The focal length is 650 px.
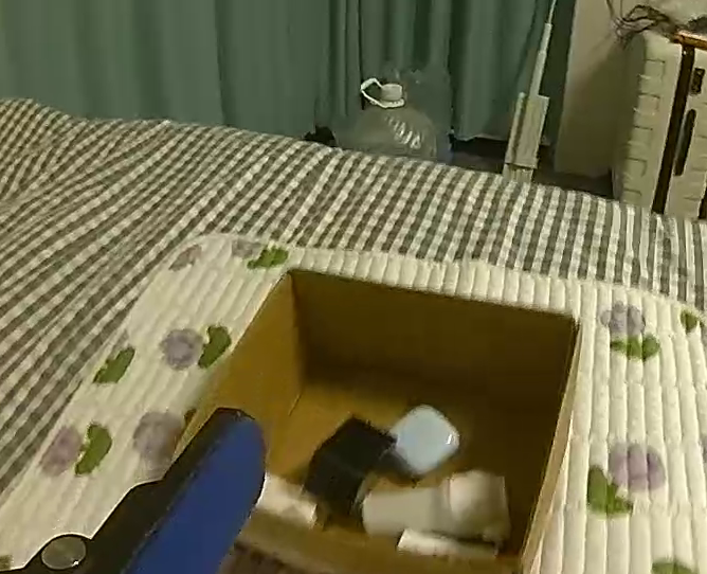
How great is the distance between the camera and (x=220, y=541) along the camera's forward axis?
101mm

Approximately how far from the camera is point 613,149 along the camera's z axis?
2.238m

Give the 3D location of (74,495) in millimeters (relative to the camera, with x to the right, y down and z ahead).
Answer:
(-222, 159, 456)

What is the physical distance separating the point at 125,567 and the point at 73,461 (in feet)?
1.513

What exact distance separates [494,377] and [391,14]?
2159 mm

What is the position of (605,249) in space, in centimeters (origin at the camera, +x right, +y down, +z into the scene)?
(26.2, -3.8, 64.4)

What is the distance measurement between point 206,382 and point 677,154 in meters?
1.716

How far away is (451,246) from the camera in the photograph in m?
0.667

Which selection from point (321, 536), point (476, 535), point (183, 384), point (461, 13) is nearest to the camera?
point (321, 536)

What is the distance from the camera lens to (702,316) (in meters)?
0.562

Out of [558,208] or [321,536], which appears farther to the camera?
[558,208]

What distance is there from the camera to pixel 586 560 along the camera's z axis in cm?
39.7

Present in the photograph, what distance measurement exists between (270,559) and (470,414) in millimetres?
192

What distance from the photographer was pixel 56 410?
0.514 metres

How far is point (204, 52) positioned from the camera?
1.702 meters

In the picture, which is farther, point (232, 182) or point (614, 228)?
point (232, 182)

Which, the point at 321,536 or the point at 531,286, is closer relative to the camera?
the point at 321,536

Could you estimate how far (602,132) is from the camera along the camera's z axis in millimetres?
2226

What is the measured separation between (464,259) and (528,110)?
69.56 inches

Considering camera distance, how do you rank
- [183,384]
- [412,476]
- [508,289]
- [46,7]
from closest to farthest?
[412,476] < [183,384] < [508,289] < [46,7]

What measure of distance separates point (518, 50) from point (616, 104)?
418 millimetres

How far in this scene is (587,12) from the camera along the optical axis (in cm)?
203.2

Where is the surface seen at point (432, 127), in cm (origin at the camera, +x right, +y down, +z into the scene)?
(23.3, -48.5, 194.8)
